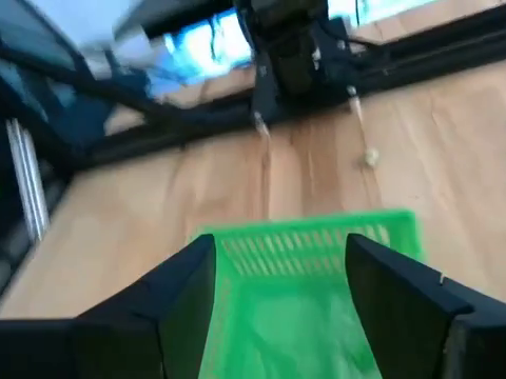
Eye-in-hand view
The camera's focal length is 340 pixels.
The approach depth from the fingertips to the green basket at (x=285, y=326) is about 94 mm.
To line the gripper up with the green basket in its own frame, it must move 119 mm down.
